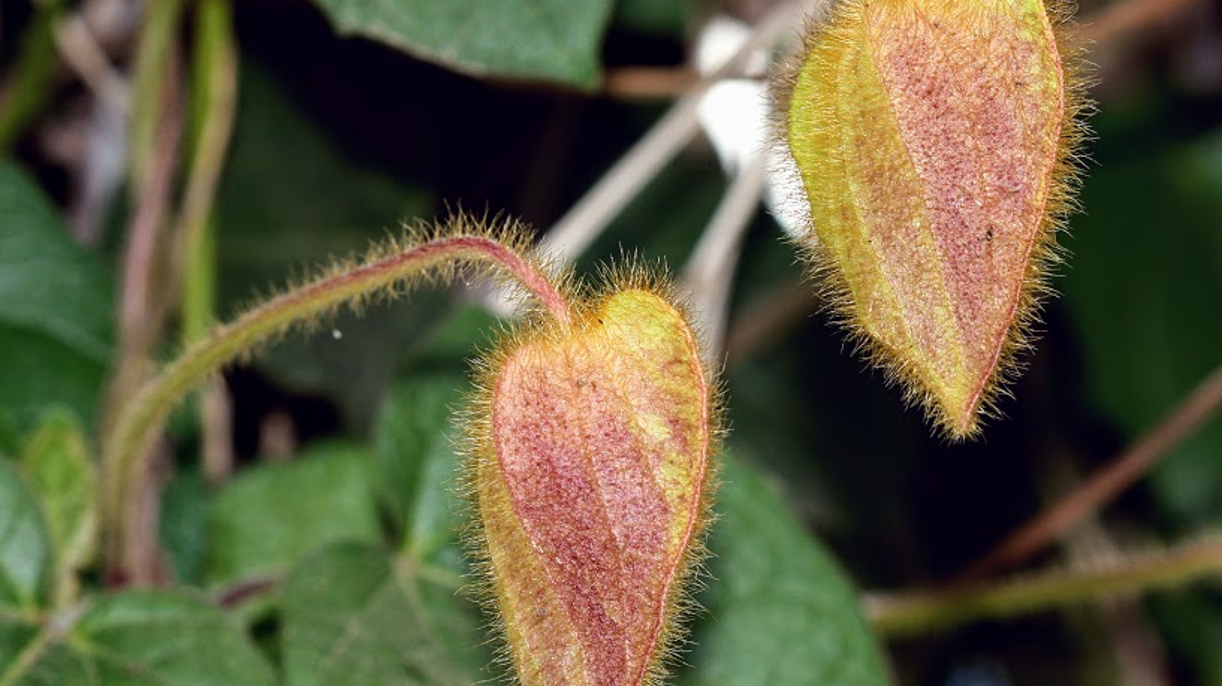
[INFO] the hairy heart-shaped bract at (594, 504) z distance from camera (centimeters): 10
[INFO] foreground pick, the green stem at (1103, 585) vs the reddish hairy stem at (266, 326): reddish hairy stem
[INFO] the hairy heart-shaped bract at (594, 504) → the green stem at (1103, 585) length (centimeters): 4
